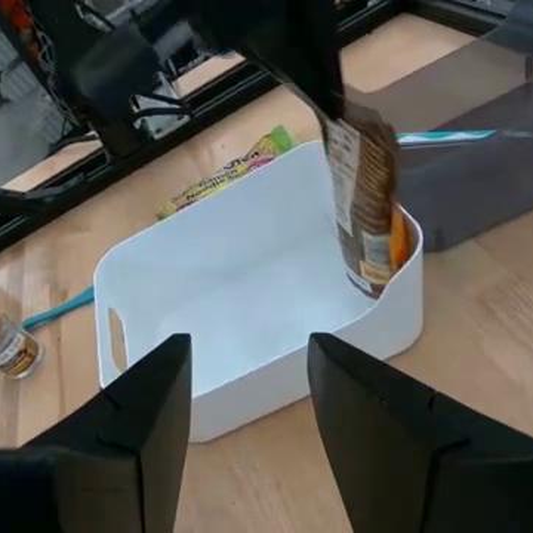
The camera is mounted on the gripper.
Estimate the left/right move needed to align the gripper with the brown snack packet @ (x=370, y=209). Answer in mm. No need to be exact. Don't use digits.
seventy-three millimetres right
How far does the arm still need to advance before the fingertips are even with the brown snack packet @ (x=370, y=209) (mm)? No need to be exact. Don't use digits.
one hundred thirty-six millimetres
